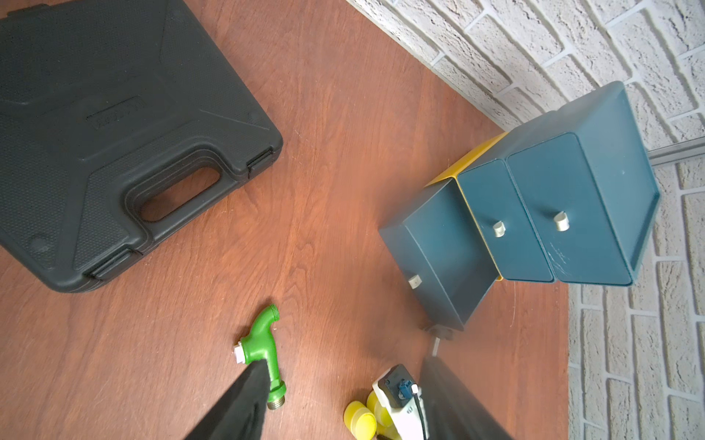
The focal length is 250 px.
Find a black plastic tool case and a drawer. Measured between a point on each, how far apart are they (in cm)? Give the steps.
Black plastic tool case: pixel (128, 106), depth ~ 22.0 cm
Drawer: pixel (485, 182), depth ~ 34.7 cm
Gap in the image plane ~ 39.3 cm
Depth gap = 34.7 - 22.0 = 12.7 cm
Straight-line distance = sqrt(gap in the image plane**2 + depth gap**2) = sqrt(39.3**2 + 12.7**2) = 41.3 cm
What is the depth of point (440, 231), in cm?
45.9
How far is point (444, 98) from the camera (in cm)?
50.9
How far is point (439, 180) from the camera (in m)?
0.41
